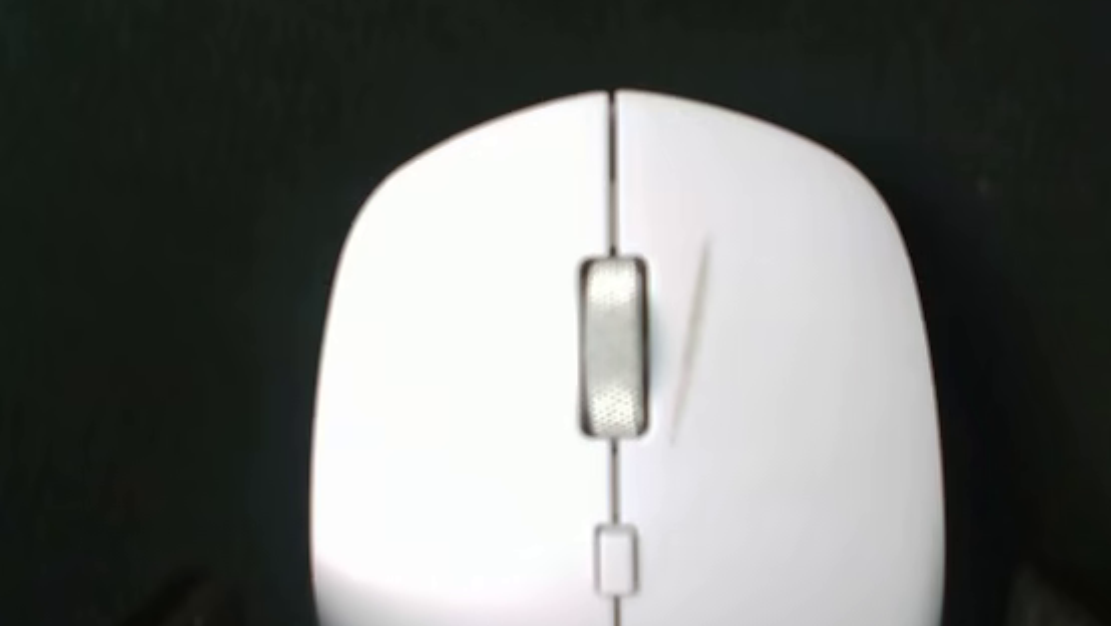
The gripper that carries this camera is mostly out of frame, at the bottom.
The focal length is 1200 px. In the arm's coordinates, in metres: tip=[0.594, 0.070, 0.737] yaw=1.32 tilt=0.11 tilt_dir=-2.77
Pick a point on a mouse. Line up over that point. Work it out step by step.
Mouse: pixel (628, 468)
Spot straight below the gripper: (620, 607)
Gap right in the image ≈ 0.001 m
Gap up in the image ≈ 0.022 m
Image right, in the arm's axes = (cos(yaw), sin(yaw)) = (cos(1.32), sin(1.32)) = (0.248, 0.969)
Image up, in the arm's axes = (-sin(yaw), cos(yaw)) = (-0.969, 0.248)
Move = gap right * image right + gap up * image up = 0.001 * (0.248, 0.969) + 0.022 * (-0.969, 0.248) = (-0.021, 0.006) m
Goal = tip + move = (0.594, 0.070) + (-0.021, 0.006) = (0.573, 0.076) m
Distance to move = sqrt((-0.021)^2 + 0.006^2) = 0.022 m
Already lined up (within 0.02 m)? 0.022 >= 0.02, so no
